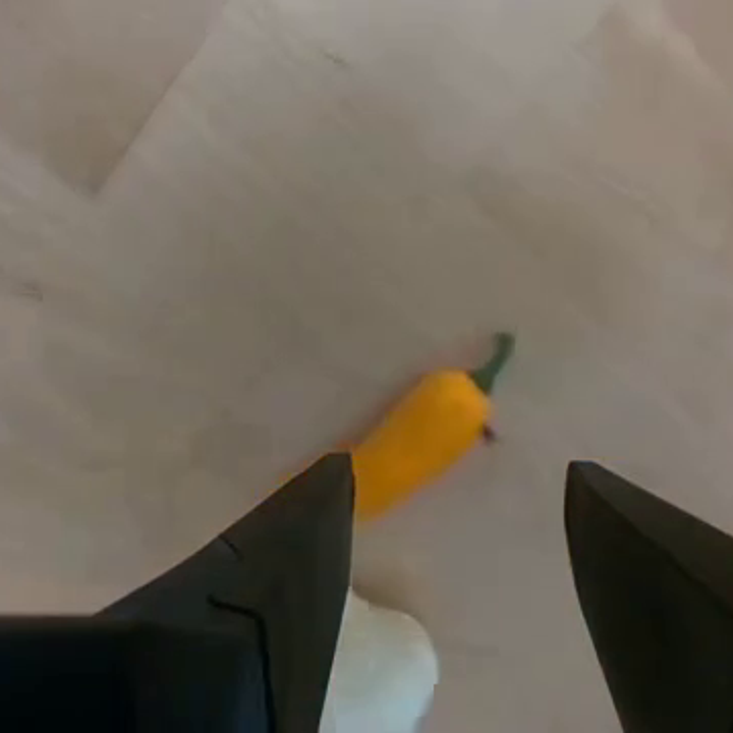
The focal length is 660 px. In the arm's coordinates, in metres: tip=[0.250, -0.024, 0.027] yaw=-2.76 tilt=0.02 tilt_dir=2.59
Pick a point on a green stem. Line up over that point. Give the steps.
Green stem: pixel (485, 375)
Going straight down, the gripper lands at: (452, 414)
Error right in the image ~ 0.008 m
Error up in the image ~ 0.004 m
Image right, in the arm's axes = (cos(yaw), sin(yaw)) = (cos(-2.76), sin(-2.76)) = (-0.928, -0.372)
Image up, in the arm's axes = (-sin(yaw), cos(yaw)) = (0.372, -0.928)
Move = error right * image right + error up * image up = 0.008 * (-0.928, -0.372) + 0.004 * (0.372, -0.928) = (-0.006, -0.007) m
Target = tip + move = (0.250, -0.024) + (-0.006, -0.007) = (0.244, -0.031) m
Length of the move = sqrt((-0.006)**2 + (-0.007)**2) = 0.009 m
Lined up before moving (within 0.02 m)? 0.009 < 0.02, so yes
